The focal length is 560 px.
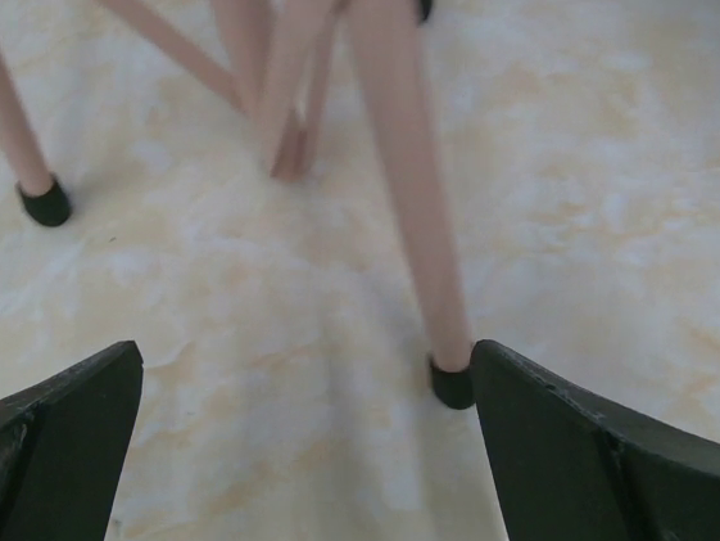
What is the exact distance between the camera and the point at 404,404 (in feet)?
0.68

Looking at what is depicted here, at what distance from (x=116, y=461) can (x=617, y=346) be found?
17.7cm

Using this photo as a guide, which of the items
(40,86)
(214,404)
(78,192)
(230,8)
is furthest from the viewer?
(40,86)

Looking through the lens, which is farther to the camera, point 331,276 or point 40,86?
point 40,86

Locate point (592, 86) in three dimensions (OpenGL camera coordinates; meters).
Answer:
(0.107, 0.085, -0.265)

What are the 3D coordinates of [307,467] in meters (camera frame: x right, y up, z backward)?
(-0.020, -0.072, -0.201)

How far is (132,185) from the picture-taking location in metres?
0.26

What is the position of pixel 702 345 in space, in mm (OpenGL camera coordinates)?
(126, -28, -212)

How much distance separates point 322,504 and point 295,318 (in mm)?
72

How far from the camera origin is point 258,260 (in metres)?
0.24

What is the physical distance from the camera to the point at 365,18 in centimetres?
9.2

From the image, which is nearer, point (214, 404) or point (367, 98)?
point (367, 98)

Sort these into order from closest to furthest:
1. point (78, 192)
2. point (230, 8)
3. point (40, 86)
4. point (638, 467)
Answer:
1. point (638, 467)
2. point (230, 8)
3. point (78, 192)
4. point (40, 86)

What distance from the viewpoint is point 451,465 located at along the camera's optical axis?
0.20 metres

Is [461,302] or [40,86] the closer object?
[461,302]

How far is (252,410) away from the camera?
8.29 inches

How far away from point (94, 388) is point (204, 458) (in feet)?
0.33

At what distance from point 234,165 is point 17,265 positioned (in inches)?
4.34

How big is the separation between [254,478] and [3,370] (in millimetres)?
120

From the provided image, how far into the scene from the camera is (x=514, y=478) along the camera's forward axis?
12.2cm

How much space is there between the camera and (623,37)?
276 millimetres

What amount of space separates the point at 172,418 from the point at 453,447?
0.11 meters

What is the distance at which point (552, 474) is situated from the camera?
4.04 inches
